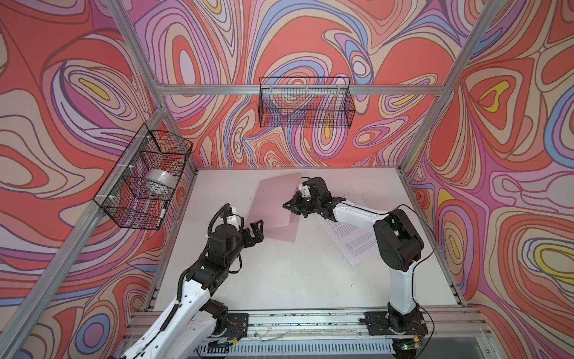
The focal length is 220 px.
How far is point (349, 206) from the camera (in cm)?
67.7
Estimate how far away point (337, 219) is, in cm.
71.2
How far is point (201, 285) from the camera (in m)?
0.517
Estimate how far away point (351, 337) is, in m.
0.729
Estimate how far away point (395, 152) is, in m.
1.229
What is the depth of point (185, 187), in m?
1.193
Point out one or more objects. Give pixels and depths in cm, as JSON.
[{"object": "aluminium base rail", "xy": [337, 331], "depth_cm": 73.5}, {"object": "white tape roll", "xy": [156, 180], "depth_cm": 72.0}]
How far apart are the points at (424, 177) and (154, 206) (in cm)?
119.6
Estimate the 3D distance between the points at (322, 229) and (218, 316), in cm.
53.3
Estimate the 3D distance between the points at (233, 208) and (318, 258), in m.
0.421
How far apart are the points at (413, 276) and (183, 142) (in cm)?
91.0
